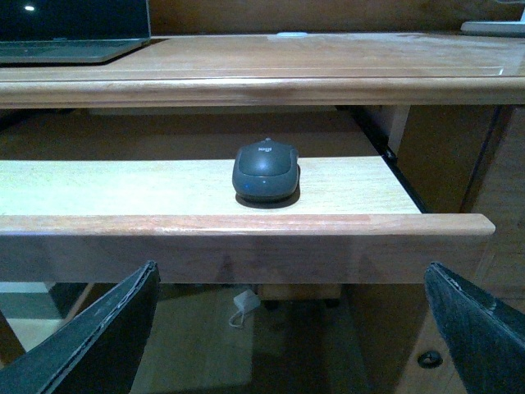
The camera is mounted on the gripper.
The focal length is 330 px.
Planning a pinch grasp on the mouse at pixel x=265, y=176: how wide is it?
a: 0.032 m
b: 0.054 m

b: 0.054 m

